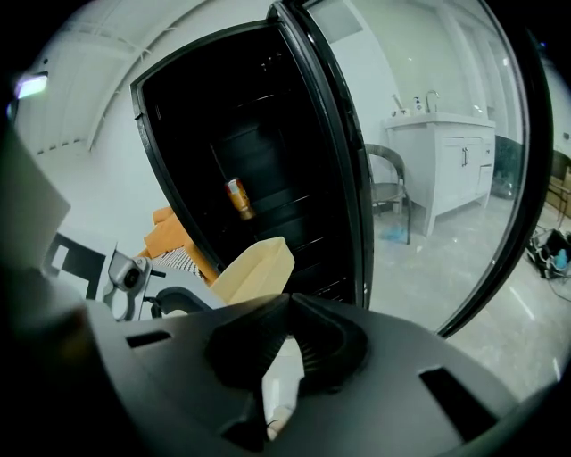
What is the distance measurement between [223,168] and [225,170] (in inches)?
0.40

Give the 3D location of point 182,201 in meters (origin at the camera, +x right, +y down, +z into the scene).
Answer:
(-0.214, -0.053, 0.227)

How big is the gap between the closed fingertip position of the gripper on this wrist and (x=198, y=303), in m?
0.096

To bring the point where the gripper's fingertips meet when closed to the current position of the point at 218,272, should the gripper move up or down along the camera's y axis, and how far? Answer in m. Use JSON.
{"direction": "down", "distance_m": 0.059}

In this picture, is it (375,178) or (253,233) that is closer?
(253,233)

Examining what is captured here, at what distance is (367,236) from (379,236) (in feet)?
2.657

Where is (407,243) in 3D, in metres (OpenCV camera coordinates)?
(0.809, 0.105, 0.745)

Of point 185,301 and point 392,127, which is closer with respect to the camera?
point 185,301

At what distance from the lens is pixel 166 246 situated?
1.229m

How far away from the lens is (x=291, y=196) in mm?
553

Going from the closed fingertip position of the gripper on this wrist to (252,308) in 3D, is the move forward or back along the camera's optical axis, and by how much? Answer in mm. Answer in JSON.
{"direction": "back", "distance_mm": 34}

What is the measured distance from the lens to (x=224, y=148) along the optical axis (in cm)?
45.2

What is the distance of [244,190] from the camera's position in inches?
18.36

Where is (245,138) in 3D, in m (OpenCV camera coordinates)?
(-0.165, -0.341, 0.449)

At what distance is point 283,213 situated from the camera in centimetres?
57.7

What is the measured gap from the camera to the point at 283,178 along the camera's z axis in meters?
0.527

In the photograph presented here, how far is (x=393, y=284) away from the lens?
581 mm

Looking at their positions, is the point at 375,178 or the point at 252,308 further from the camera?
the point at 375,178

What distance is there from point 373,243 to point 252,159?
1.640ft

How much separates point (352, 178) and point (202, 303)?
280 mm

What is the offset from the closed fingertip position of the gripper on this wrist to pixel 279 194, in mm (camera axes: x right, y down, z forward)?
(-31, -192, 438)

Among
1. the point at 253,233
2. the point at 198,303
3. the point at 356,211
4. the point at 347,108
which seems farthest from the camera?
the point at 253,233

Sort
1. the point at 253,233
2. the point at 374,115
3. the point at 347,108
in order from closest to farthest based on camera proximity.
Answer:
the point at 347,108 < the point at 253,233 < the point at 374,115

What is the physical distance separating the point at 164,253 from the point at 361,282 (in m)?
1.932

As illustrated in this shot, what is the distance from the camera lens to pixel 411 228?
0.806 m

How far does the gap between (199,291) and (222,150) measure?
521mm

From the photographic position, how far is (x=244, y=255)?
242 millimetres
